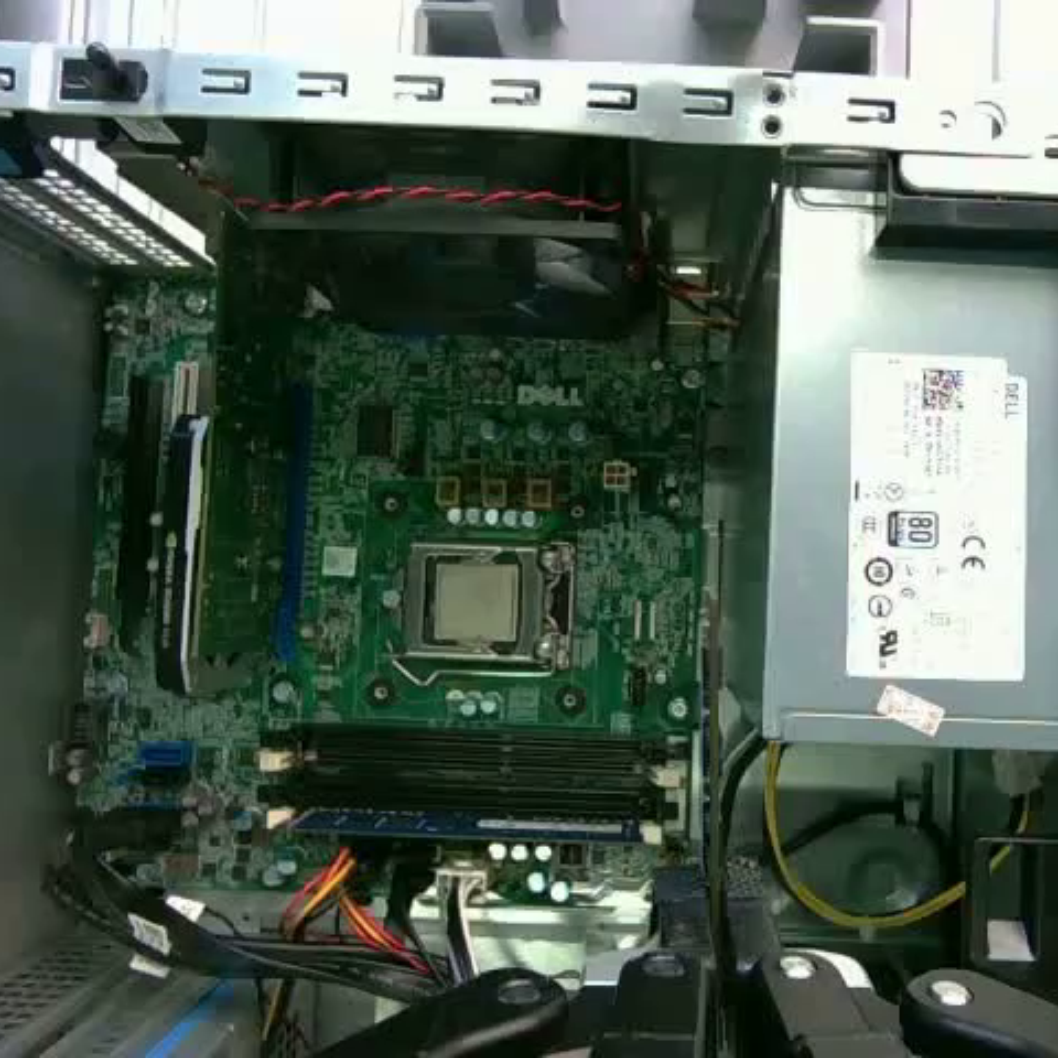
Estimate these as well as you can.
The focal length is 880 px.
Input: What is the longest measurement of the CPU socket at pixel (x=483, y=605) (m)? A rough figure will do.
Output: About 0.07 m.
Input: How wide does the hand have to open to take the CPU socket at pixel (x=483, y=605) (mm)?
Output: About 46 mm.
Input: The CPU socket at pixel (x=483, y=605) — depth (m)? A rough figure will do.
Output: About 0.34 m.
